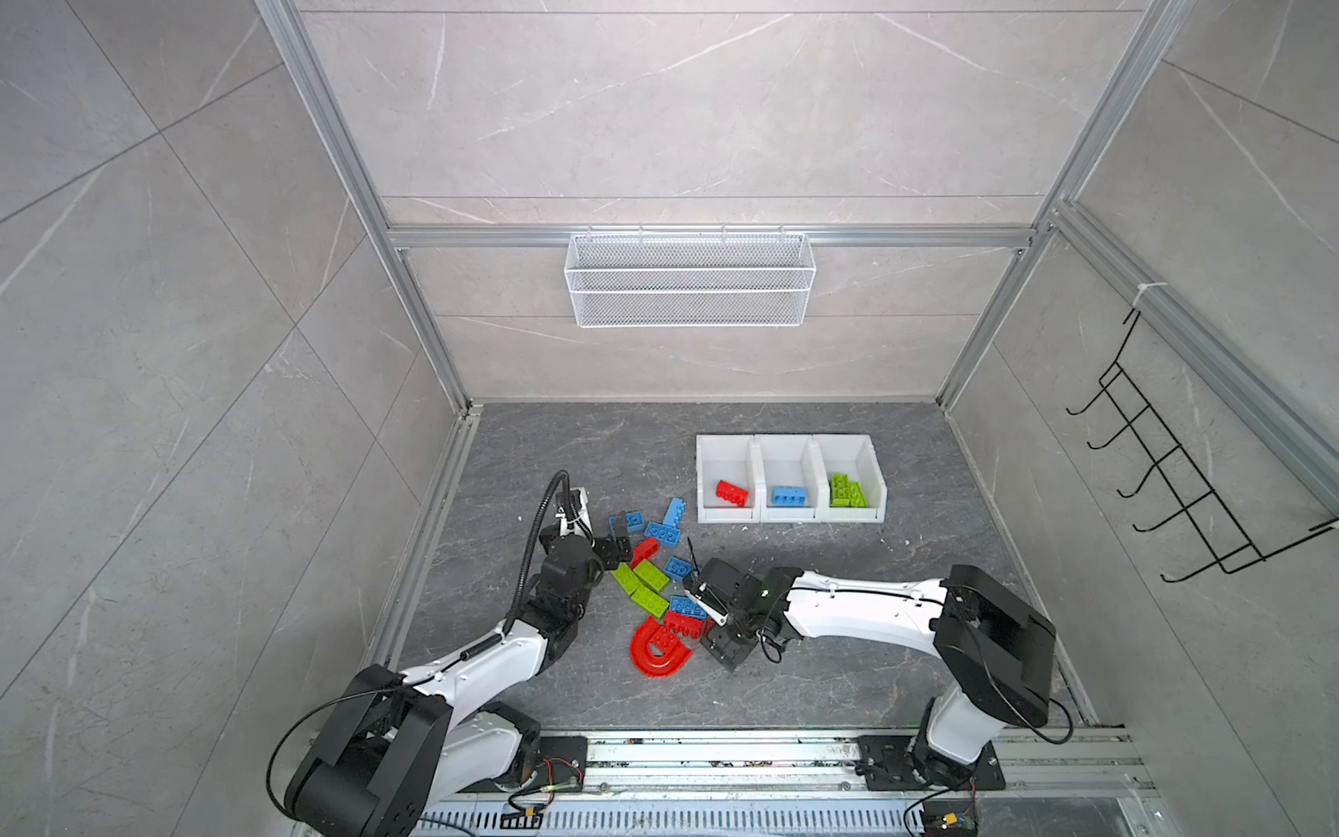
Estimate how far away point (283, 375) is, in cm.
71.9
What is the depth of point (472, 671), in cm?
51.1
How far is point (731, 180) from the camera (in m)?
0.871
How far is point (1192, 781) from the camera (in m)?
0.680
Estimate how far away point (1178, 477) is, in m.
0.696
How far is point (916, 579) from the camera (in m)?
0.946
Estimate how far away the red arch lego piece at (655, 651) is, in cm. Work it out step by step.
Edges: (634, 630), (676, 672)
Real size ≈ 9.6 cm
Apparent size = √((676 - 634)² + (672 - 630)²) = 59 px
Focal length ≈ 510 px
Distance = focal length · real size / apparent size = 510 · 9.6 / 59 = 83.0 cm
